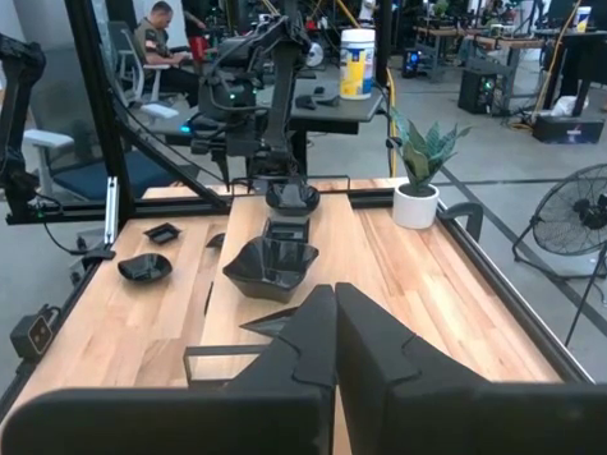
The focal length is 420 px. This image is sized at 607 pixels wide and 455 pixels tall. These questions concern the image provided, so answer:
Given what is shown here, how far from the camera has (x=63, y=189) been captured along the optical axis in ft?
6.52

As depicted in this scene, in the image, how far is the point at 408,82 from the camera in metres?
6.22

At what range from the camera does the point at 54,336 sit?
0.62 m

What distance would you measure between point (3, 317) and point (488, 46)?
17.376ft

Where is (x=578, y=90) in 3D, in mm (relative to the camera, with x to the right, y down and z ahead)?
(2785, -1393, 4225)

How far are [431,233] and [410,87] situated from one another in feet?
18.61

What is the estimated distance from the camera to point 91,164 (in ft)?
6.81

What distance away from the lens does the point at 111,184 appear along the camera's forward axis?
35.80 inches

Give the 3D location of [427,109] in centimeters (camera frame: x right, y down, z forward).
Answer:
(153.2, -146.3, 515.2)

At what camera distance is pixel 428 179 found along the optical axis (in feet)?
2.91

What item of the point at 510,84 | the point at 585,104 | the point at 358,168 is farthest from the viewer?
the point at 510,84

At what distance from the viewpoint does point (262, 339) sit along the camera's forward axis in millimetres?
397

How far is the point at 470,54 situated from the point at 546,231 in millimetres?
3963

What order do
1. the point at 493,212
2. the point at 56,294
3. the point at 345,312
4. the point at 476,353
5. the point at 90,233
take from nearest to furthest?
the point at 345,312 < the point at 476,353 < the point at 56,294 < the point at 90,233 < the point at 493,212

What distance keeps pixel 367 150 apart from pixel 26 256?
105.40 inches

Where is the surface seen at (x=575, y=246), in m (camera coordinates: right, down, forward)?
(1.398, 0.095, 2.138)

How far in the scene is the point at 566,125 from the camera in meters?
4.05

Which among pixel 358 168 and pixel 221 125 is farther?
pixel 358 168

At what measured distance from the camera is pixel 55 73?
1894 mm

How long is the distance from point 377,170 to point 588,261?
151.3 cm

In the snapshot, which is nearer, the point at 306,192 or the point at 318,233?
the point at 318,233

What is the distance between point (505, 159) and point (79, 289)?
3778mm

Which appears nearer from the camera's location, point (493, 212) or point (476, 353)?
point (476, 353)
